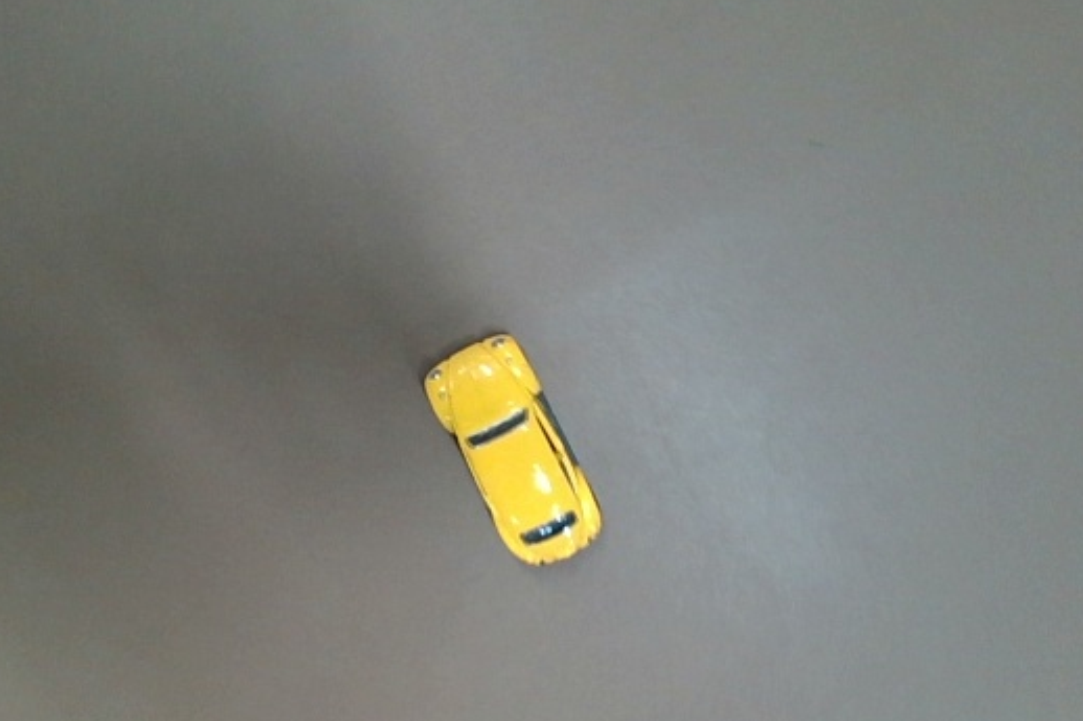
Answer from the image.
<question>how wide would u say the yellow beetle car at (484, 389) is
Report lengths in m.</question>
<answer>Just about 0.042 m.</answer>
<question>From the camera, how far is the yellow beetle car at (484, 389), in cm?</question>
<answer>33.9 cm from the camera.</answer>
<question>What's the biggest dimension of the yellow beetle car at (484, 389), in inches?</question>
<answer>Around 3.9 in, longest side.</answer>
